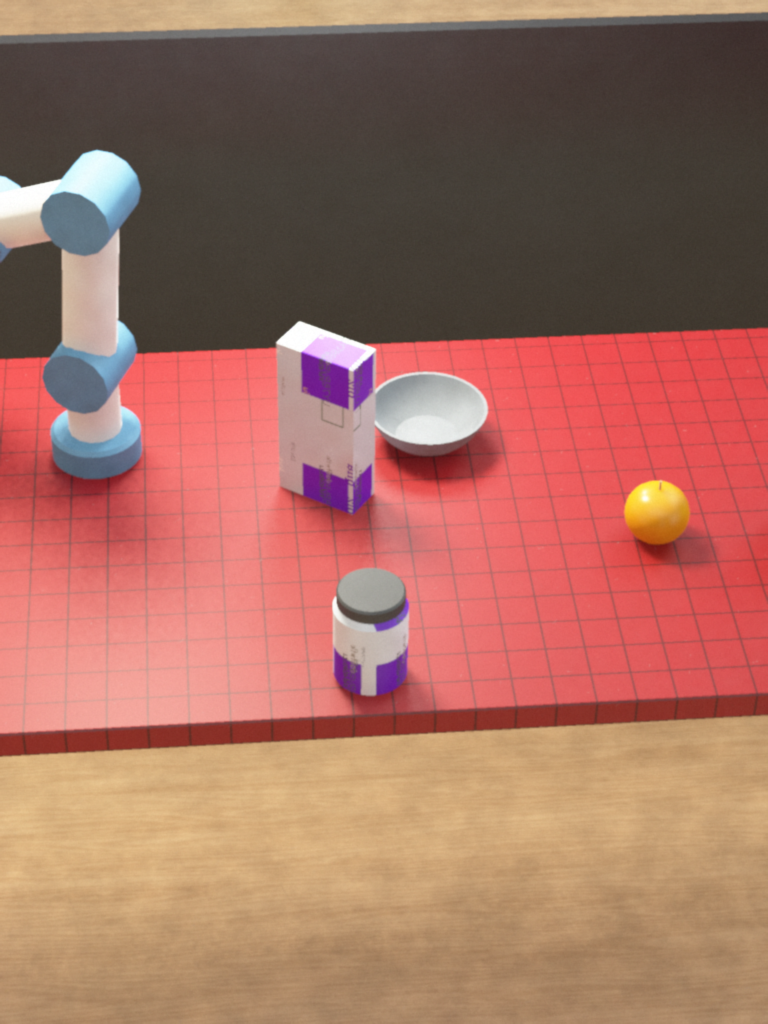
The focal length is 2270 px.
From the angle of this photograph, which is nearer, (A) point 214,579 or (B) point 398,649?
(B) point 398,649

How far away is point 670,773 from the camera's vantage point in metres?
3.149

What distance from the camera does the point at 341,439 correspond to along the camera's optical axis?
221.9 centimetres

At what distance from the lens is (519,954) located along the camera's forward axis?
2901 mm

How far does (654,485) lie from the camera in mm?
2223

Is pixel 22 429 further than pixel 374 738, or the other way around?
pixel 374 738

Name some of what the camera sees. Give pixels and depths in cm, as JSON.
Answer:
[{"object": "bowl", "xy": [428, 412], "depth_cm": 239.4}]

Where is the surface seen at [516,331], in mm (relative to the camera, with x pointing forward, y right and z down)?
(2866, 167, -228)

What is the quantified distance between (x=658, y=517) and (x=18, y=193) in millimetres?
691

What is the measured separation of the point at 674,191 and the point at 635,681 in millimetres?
864

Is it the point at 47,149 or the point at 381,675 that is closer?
the point at 381,675

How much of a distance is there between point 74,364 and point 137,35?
1.716ft

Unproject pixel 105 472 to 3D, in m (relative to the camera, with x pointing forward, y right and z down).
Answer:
(2.303, -0.282, -0.040)

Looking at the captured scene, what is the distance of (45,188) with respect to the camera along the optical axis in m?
2.156

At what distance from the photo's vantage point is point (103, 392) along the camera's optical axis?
2.237 metres

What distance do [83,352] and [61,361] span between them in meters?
0.024

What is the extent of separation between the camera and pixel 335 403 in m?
2.196

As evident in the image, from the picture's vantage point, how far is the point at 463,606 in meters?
2.170
